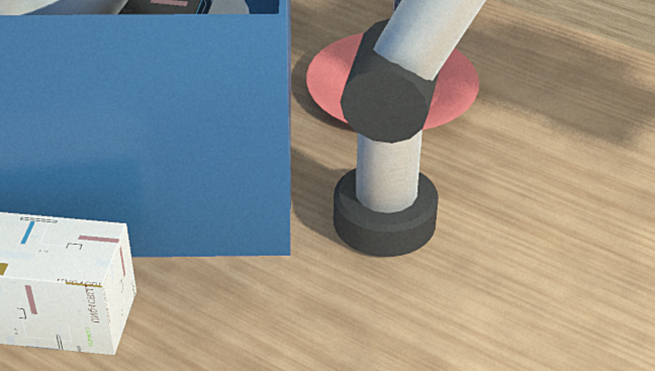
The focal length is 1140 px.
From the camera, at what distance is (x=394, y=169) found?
0.858m

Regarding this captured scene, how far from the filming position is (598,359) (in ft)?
2.695

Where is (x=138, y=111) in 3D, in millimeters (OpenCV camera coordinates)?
(-132, -52, 803)

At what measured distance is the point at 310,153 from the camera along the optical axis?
0.995m

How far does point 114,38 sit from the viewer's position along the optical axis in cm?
76.3

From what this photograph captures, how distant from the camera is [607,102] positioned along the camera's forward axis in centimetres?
105.4

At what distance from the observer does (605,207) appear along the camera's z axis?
94.5cm

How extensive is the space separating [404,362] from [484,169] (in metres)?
0.229

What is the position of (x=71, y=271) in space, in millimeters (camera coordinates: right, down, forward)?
(-176, 59, 784)

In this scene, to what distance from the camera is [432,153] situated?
0.996 m

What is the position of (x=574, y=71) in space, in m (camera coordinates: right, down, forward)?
(0.236, -0.109, 1.091)

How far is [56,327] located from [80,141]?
133 millimetres

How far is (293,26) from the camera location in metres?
1.145

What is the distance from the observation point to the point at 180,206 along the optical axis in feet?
2.830
